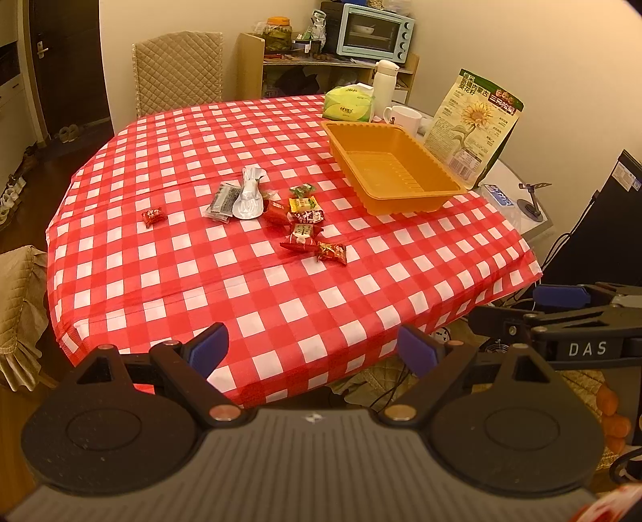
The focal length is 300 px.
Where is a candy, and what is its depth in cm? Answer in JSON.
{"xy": [328, 252], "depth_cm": 41.7}
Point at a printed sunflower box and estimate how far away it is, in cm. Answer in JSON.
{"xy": [473, 122], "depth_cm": 58.6}
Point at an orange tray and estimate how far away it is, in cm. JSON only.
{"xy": [393, 174], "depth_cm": 61.6}
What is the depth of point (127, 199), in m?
0.460
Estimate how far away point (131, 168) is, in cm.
53.4
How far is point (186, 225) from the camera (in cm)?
44.0
